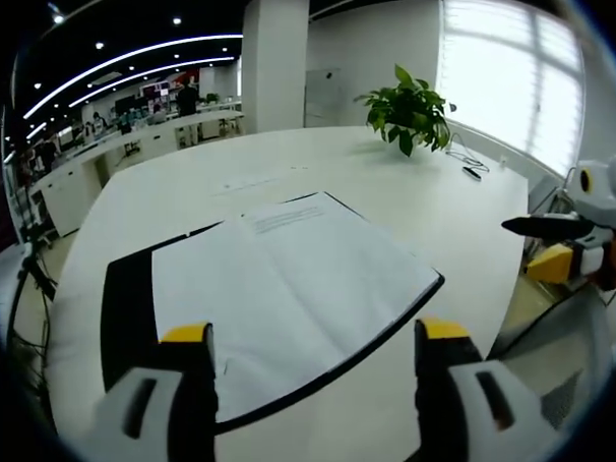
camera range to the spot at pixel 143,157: 1.619 metres
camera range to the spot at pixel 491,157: 1.481 metres
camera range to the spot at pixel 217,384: 0.159 metres
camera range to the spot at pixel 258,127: 2.528 metres
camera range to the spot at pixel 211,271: 0.280 metres
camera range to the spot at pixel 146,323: 0.201 metres
